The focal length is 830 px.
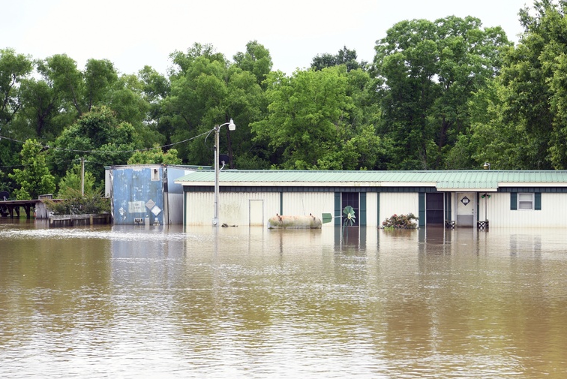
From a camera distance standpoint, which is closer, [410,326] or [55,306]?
[410,326]

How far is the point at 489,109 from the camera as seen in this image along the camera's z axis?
220 feet

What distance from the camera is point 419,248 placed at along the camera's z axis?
31886 millimetres

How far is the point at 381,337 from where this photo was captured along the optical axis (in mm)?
12421

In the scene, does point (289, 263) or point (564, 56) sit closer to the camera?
point (289, 263)

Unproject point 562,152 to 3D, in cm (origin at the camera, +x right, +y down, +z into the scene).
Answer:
(1938, -256, 5671)

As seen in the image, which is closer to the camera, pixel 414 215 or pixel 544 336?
pixel 544 336

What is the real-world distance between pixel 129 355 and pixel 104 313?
392 centimetres

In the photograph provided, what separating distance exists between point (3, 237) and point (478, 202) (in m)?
28.3

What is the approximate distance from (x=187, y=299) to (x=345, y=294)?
130 inches

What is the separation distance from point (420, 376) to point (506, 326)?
3914 millimetres

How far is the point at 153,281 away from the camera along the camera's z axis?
790 inches

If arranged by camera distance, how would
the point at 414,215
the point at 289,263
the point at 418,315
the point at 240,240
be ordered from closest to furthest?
the point at 418,315
the point at 289,263
the point at 240,240
the point at 414,215

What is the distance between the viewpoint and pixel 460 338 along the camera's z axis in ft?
40.5

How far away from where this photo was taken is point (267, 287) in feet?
61.2

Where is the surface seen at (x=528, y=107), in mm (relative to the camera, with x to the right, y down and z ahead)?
(17234, -5760, 57681)

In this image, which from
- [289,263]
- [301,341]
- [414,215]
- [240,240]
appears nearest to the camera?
[301,341]

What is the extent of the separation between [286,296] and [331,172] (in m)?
41.2

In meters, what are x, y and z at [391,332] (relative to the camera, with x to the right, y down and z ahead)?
(1.69, 2.23, 12.87)

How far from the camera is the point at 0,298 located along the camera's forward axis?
17.2m

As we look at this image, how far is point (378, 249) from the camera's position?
3147 centimetres

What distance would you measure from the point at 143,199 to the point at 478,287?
1645 inches

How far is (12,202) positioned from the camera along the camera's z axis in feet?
244
